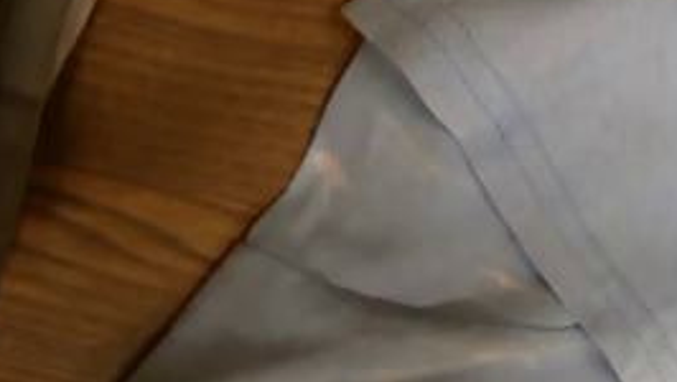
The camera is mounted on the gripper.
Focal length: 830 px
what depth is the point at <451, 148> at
20.2 cm
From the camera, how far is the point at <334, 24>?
20.0 cm
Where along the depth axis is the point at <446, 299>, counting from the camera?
20.9 cm
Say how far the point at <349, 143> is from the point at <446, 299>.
4.6 cm
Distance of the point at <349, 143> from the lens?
20.4 cm
